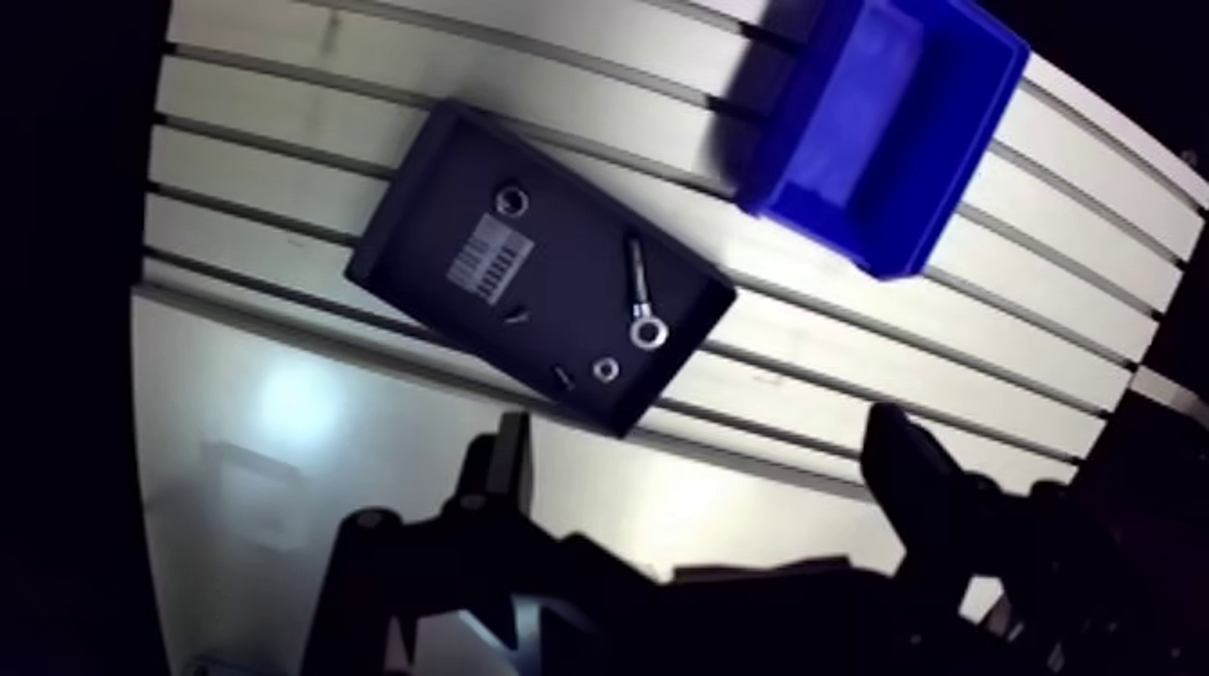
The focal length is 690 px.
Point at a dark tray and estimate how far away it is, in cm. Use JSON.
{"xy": [418, 225], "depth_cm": 41.8}
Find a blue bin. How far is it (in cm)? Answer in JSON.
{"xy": [880, 128], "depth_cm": 38.7}
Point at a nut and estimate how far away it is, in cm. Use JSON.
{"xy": [511, 196], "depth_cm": 40.7}
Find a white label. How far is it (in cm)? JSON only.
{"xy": [481, 261], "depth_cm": 42.7}
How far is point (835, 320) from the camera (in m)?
0.445
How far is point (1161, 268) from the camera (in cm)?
41.5
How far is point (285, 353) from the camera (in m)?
0.450
